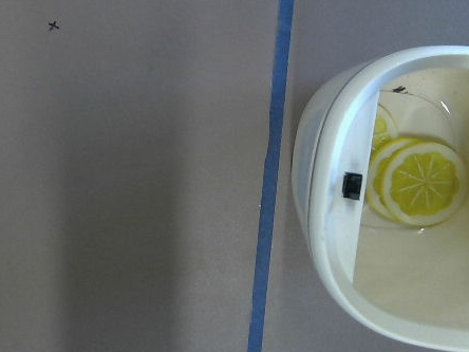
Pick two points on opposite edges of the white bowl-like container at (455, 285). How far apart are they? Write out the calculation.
Physical size ≈ 12.9 cm
Opposite edges: (417, 48), (417, 344)
Size in the image = 344 - 48 = 296 px
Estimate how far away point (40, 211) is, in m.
0.36
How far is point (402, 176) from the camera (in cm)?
33.5
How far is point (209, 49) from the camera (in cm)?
34.7
